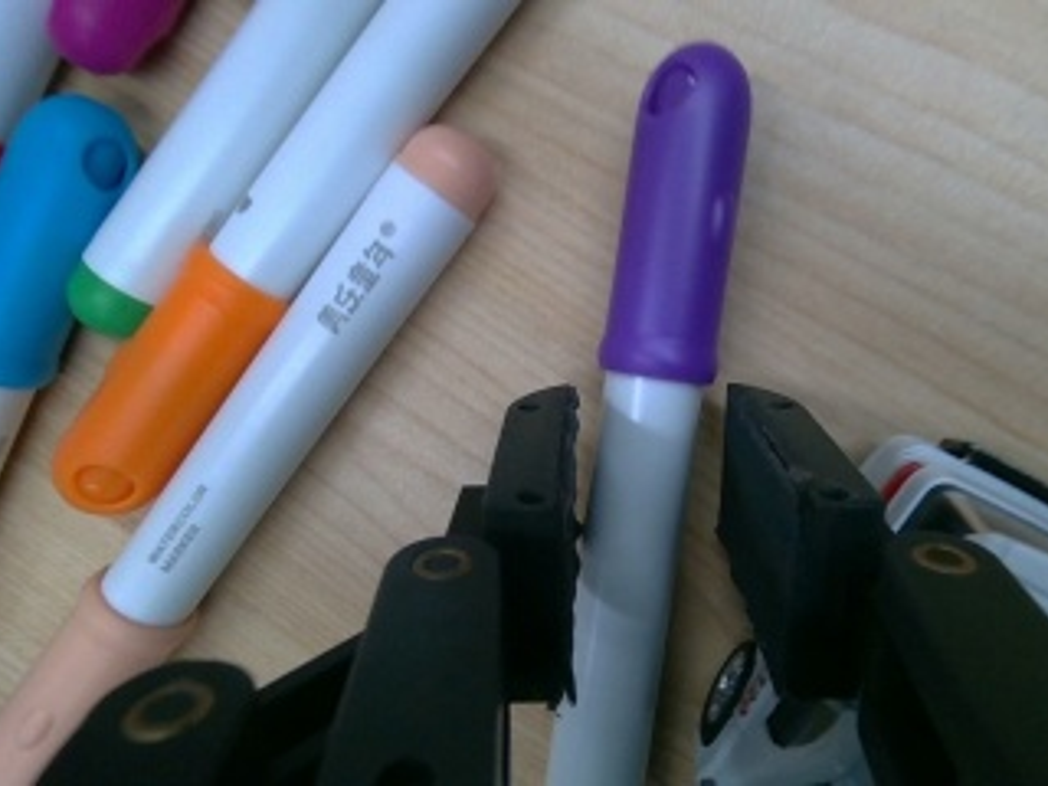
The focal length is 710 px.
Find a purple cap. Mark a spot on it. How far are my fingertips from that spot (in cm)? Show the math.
Where the fingertips would meet: at (644, 434), depth ~ 11.2 cm
Purple cap: at (692, 106), depth ~ 8.2 cm
Ahead = object depth - fingertip depth = 8.2 - 11.2 = -3.0 cm
Right of the fingertips ~ 0.3 cm
Down from the fingertips ~ -4.0 cm
Distance = sqrt(ahead**2 + right**2 + down**2) = sqrt((-3.0)**2 + 0.3**2 + (-4.0)**2) = 5.0 cm
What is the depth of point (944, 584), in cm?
6.2
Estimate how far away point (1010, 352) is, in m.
0.107
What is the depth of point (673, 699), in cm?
11.5
